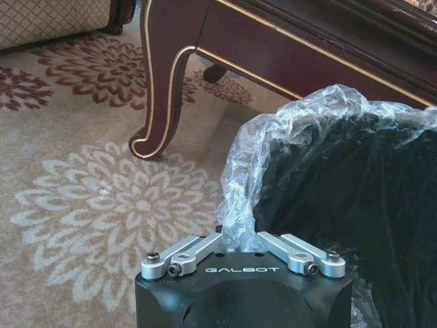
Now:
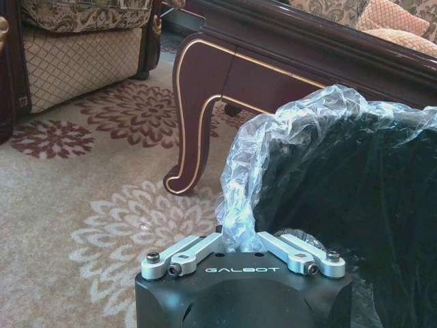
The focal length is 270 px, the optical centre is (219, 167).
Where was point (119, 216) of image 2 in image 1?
[75, 178]
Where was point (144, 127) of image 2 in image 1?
[112, 85]
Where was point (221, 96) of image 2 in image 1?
[195, 47]
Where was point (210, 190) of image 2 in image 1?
[181, 157]
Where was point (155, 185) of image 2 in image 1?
[119, 147]
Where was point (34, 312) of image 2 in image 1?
out of view
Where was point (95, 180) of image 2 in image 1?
[50, 137]
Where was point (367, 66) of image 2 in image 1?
[359, 22]
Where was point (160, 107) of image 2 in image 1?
[132, 66]
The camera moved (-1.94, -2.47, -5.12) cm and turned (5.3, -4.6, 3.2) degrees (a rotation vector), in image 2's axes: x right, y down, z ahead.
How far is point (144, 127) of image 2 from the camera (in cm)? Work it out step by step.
Same point in image 1: (112, 85)
Lens distortion: small
With the camera's turn undone = (112, 85) rotated by (-5.3, 4.6, -3.2) degrees = (135, 119)
Parallax in x = 135 - 144 = -9 px, too small to triangulate
Depth by eye ≈ 101.6 cm
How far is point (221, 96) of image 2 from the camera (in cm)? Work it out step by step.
Same point in image 1: (195, 47)
Lens distortion: small
With the camera's turn undone = (195, 47) rotated by (-5.3, 4.6, -3.2) degrees = (211, 77)
Parallax in y = 77 - 96 = -19 px
Pixels from centre = 77 - 167 = -90 px
Depth = (focal length · move down - pixels from centre · move ahead) / parallax = (270 · (-2.47) - (-90) · (-5.12)) / (-19) = (-666.9 - 460.8) / (-19) = -1127.7 / (-19) = 59.4 cm
